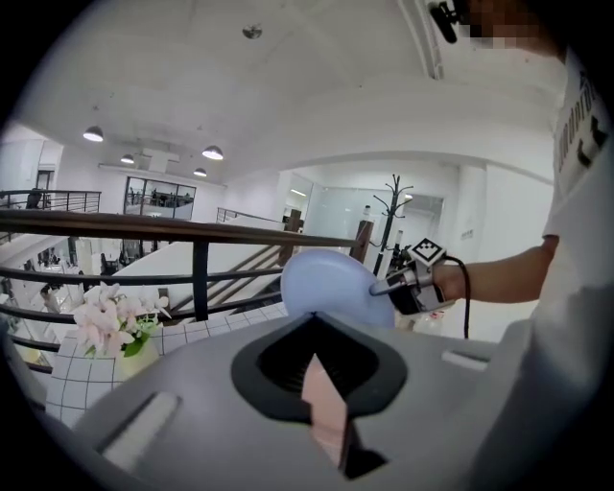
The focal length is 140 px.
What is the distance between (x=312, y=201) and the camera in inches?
170.54

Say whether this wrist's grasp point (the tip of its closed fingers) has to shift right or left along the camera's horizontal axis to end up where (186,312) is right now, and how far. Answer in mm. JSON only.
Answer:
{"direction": "left", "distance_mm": 559}

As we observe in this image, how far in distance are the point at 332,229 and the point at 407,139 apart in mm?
3088

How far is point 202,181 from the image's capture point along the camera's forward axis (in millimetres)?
5193

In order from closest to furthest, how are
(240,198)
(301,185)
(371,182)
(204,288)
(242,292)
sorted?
(204,288) → (242,292) → (371,182) → (301,185) → (240,198)

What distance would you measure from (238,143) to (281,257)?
13.578 feet

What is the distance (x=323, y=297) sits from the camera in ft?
0.957

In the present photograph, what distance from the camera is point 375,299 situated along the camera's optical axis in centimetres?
32.4

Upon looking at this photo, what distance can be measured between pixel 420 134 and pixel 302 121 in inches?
86.43

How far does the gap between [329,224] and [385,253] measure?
5.849 ft

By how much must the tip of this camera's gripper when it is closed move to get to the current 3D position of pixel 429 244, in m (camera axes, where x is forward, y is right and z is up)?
(0.162, 0.264, 0.051)

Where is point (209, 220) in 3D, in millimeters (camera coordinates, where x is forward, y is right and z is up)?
(5883, -4640, 1076)

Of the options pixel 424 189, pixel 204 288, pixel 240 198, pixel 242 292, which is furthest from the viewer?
pixel 240 198

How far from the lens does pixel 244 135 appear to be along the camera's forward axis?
11.592 feet

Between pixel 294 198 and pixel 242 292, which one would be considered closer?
pixel 242 292

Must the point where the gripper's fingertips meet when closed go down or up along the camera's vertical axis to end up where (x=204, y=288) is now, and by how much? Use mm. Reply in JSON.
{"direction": "down", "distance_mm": 144}

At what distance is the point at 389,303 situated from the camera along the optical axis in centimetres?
31.4

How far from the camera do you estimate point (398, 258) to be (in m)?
4.693

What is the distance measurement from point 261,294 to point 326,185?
3.531m

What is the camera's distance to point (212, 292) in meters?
1.818

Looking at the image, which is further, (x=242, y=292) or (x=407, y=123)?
(x=242, y=292)

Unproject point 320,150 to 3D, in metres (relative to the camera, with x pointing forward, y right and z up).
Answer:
(2.070, 0.183, 1.494)

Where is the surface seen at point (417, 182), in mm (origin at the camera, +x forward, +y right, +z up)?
(2635, 2417, 1354)

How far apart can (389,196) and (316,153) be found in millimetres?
2132

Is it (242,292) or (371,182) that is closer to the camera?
(242,292)

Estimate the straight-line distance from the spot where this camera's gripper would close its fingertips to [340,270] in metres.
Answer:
0.258

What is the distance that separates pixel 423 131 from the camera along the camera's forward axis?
3.628 ft
